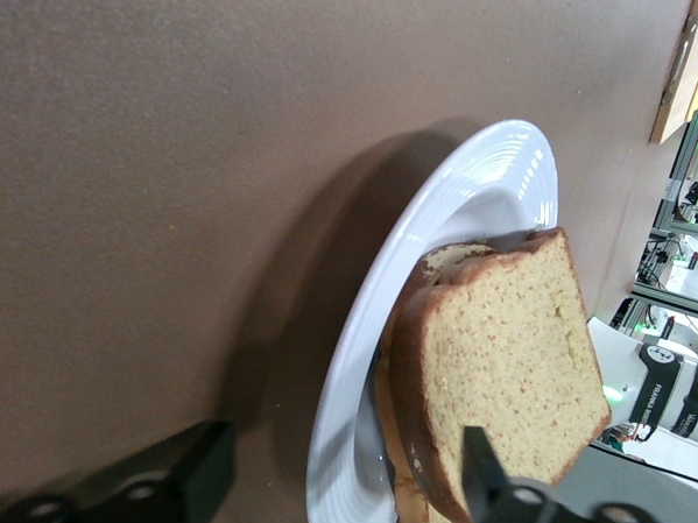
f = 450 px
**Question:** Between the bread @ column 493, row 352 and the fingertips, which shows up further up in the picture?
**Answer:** the bread @ column 493, row 352

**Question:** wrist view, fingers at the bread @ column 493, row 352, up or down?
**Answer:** up

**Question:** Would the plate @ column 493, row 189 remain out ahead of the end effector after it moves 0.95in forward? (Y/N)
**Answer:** Y

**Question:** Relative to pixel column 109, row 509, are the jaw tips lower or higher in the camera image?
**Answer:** higher

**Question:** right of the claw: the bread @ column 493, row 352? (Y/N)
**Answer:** Y

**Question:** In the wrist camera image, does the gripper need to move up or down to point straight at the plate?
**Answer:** up

